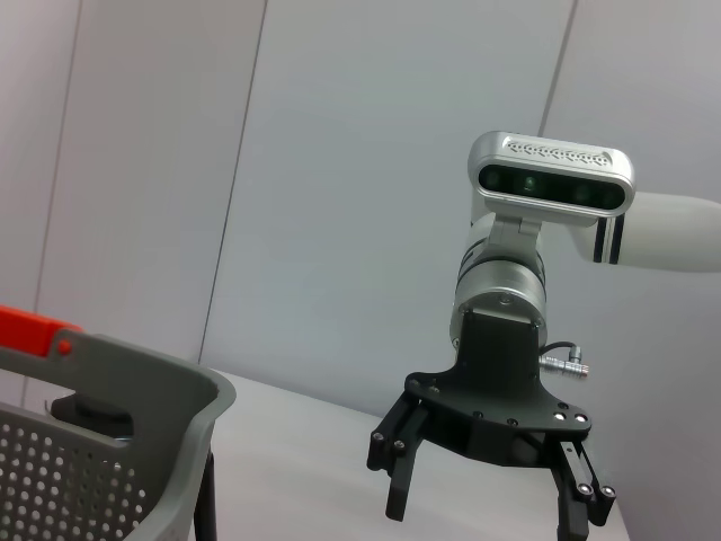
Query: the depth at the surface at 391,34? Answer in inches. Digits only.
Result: 33.8
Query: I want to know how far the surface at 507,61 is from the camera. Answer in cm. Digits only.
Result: 83.4
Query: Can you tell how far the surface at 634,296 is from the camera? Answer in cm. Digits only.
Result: 83.2
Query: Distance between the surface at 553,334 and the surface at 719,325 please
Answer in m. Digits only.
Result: 0.185
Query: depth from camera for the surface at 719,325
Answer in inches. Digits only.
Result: 31.9
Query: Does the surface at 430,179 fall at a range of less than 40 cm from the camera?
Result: No
